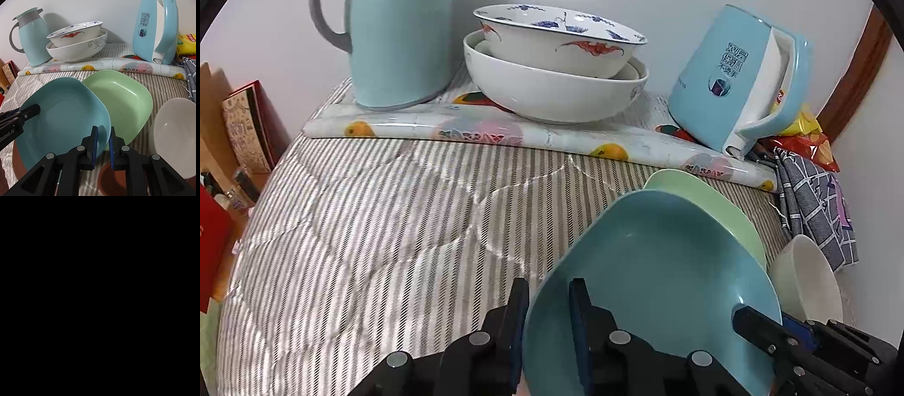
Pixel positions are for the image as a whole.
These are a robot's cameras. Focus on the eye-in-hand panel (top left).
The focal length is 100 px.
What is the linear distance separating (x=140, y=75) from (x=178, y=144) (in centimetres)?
18.3

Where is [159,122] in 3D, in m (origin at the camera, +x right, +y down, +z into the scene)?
(0.080, 0.031, 0.109)

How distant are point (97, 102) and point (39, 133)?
11.5 cm

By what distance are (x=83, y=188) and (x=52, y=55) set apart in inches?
12.59

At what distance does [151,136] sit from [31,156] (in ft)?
0.58

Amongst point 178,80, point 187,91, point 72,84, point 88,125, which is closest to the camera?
point 88,125

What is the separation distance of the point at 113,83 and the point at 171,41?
0.16 m

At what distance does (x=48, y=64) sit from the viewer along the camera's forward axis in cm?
29.4

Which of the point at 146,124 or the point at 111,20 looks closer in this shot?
the point at 146,124

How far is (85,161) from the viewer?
0.06 metres

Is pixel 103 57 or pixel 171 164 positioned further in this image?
pixel 103 57

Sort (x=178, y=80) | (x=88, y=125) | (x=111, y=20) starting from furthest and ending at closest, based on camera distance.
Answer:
1. (x=111, y=20)
2. (x=178, y=80)
3. (x=88, y=125)

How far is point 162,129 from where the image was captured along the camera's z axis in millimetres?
148

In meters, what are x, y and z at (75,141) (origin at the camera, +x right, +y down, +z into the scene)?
(-0.033, 0.061, 0.129)

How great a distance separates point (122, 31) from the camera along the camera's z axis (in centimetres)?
31.1

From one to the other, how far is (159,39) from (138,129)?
0.686ft

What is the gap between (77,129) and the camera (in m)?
0.14

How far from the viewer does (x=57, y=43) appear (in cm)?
22.2

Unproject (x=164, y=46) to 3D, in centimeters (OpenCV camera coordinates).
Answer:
(14.0, -11.5, 15.7)

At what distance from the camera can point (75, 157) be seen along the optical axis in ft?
0.20

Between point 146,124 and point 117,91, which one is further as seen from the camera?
point 117,91

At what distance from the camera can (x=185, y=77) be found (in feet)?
0.61

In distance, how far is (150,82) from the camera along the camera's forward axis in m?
0.21
